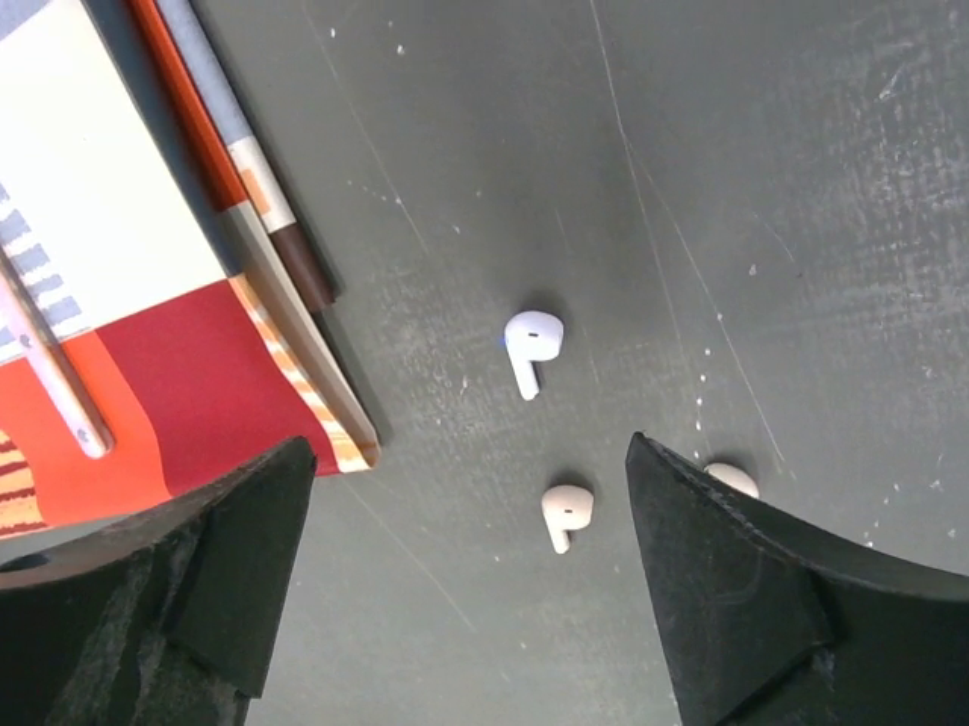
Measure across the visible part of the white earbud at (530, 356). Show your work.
Actual size ≈ 1.5 cm
Opposite edges: (509, 356), (556, 356)
Apparent size = 556 - 509 = 47 px
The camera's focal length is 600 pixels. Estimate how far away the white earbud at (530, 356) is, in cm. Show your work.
Distance from the camera = focal length * actual size / apparent size = 600 * 1.5 / 47 = 19.1 cm
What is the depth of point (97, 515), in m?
0.28
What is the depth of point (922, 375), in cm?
16.5
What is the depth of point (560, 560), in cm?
22.9
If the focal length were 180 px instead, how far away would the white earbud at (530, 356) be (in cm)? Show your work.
Distance from the camera = focal length * actual size / apparent size = 180 * 1.5 / 47 = 5.7 cm
